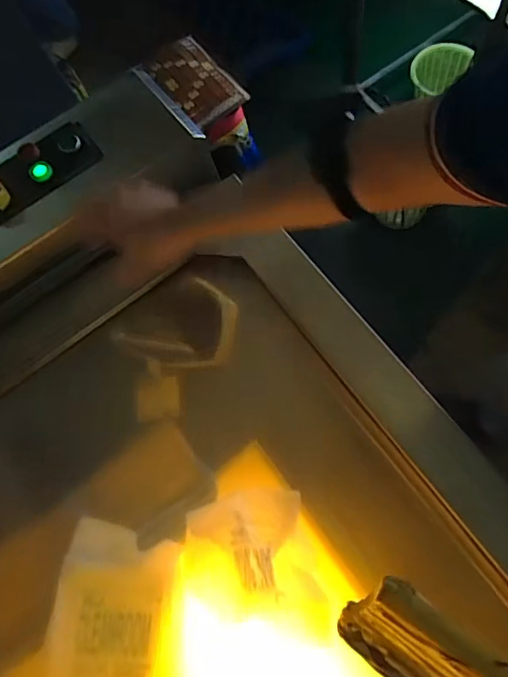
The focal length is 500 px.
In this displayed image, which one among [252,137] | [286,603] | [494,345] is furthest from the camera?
[252,137]

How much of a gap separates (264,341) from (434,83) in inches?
54.48

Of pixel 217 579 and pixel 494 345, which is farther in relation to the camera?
pixel 494 345

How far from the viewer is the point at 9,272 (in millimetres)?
659

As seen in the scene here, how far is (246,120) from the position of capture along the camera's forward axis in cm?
136.9

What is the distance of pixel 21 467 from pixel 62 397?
120 millimetres

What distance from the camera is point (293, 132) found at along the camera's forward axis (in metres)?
1.458

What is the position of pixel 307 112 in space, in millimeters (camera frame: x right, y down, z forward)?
(162, -688, 1417)

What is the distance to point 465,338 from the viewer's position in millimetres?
1290

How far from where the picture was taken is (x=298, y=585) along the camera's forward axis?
727 millimetres

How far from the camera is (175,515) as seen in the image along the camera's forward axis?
2.648 ft

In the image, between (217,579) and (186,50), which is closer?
(217,579)

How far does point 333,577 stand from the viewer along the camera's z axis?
2.417ft

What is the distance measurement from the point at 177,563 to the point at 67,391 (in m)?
0.322

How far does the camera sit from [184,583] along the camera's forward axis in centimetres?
73.6

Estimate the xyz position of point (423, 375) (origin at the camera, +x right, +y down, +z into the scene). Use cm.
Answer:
(45.7, 9.3, 132.4)

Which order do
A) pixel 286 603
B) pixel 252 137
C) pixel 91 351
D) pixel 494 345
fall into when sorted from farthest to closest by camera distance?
pixel 252 137
pixel 494 345
pixel 91 351
pixel 286 603

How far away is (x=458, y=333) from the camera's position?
4.235 feet

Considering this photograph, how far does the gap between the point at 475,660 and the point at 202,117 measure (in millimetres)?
1256

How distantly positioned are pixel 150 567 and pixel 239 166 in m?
1.109

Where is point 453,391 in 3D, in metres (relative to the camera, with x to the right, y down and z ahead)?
(0.534, 0.134, 1.315)

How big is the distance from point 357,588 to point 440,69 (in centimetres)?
168.3

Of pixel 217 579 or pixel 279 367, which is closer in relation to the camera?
pixel 217 579
